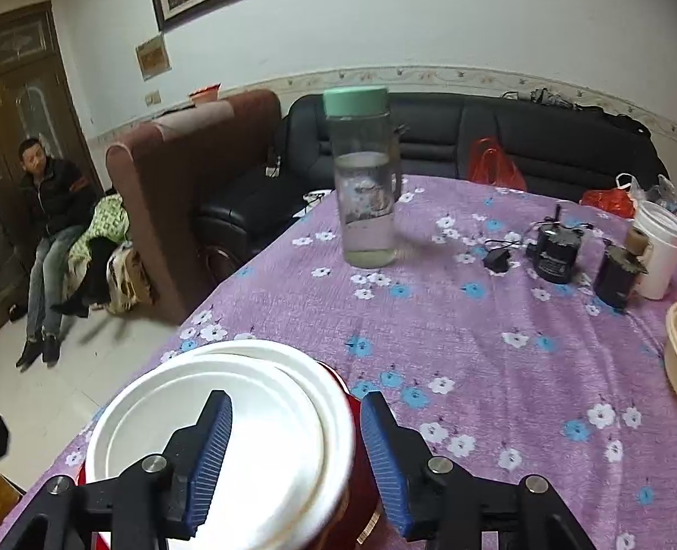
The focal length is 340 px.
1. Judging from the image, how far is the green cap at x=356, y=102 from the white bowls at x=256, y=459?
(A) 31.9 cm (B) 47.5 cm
A
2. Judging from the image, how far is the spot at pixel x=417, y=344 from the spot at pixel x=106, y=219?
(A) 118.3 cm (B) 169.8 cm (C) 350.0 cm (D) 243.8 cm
B
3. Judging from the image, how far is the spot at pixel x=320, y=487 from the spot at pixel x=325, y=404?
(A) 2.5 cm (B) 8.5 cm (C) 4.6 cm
C
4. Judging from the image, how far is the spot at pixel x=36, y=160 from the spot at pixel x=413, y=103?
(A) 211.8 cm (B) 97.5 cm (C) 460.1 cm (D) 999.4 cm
A
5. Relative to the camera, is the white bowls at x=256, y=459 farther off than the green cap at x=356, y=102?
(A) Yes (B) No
B
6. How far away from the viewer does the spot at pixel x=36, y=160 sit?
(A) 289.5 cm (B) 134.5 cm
B
